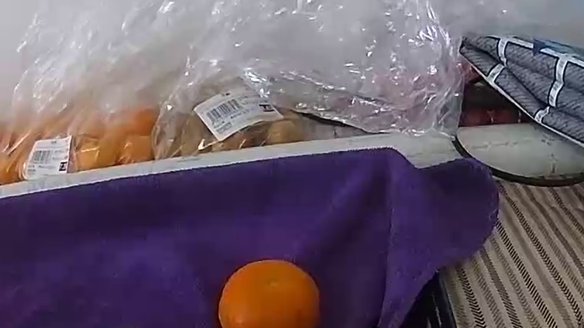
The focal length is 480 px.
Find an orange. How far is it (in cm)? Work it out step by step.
Location: (272, 302)
Opposite edges: (218, 308), (318, 308)
Size in the image = 318 - 218 = 100 px
Physical size ≈ 3.9 cm
Depth = focal length × physical size / size in the image = 480 × 3.9 / 100 = 18.7 cm
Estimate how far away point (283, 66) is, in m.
0.297
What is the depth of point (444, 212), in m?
0.215
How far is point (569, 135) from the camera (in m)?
0.229
